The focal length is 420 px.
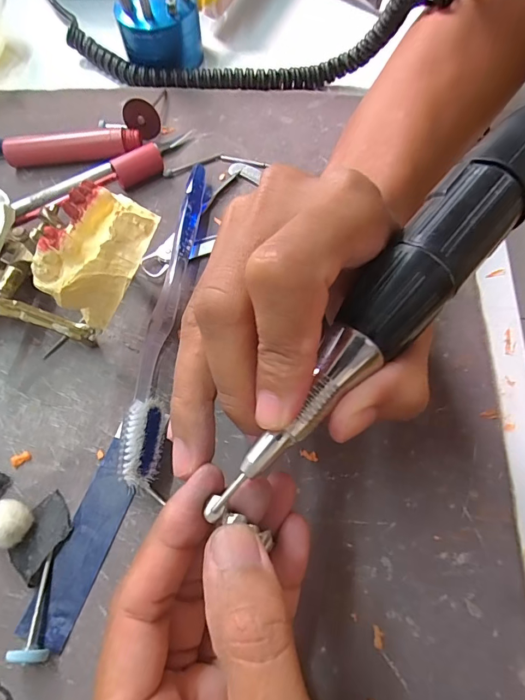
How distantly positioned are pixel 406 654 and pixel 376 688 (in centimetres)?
1.6

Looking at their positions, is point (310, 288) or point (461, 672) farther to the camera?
point (461, 672)

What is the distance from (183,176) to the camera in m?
0.268

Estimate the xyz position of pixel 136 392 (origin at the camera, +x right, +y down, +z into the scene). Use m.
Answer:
(-0.063, 0.021, 0.207)

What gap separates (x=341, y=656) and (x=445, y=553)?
58 mm

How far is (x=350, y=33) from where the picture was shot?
38.4cm

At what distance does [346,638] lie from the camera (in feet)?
0.536

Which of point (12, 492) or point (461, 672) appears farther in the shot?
point (12, 492)

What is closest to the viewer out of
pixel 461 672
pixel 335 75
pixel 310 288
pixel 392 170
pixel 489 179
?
pixel 310 288

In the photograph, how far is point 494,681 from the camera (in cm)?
15.8

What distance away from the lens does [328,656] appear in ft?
0.528

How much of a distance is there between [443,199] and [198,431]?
107mm

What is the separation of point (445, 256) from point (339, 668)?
0.501 feet

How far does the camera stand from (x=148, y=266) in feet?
0.784

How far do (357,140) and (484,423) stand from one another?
0.512ft

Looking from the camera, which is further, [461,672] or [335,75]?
[335,75]

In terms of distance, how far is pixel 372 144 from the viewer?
0.218 m

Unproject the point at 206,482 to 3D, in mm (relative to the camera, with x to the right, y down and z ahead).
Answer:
(-17, 39, 123)

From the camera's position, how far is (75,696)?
15.5 cm

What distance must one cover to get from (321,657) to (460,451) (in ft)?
0.339

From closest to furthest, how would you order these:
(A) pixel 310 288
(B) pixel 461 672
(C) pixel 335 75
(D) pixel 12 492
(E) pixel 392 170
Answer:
1. (A) pixel 310 288
2. (B) pixel 461 672
3. (D) pixel 12 492
4. (E) pixel 392 170
5. (C) pixel 335 75

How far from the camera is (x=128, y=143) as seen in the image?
267 millimetres

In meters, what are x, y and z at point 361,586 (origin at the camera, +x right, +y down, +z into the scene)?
(0.039, 0.095, 0.171)
